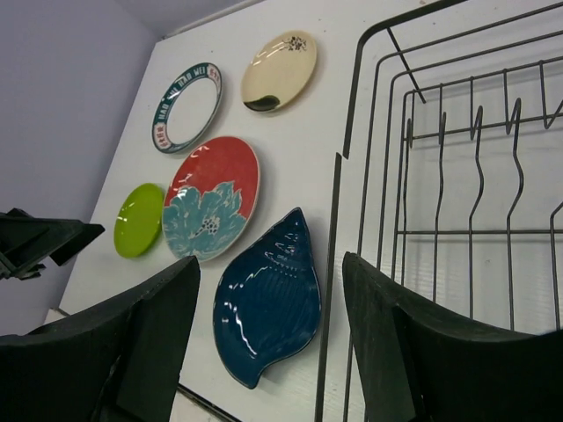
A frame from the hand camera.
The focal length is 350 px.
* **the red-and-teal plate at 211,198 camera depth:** 57 centimeters
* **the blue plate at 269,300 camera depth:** 43 centimeters
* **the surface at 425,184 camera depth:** 38 centimeters
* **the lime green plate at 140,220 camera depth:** 67 centimeters
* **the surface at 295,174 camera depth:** 49 centimeters
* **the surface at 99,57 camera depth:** 82 centimeters
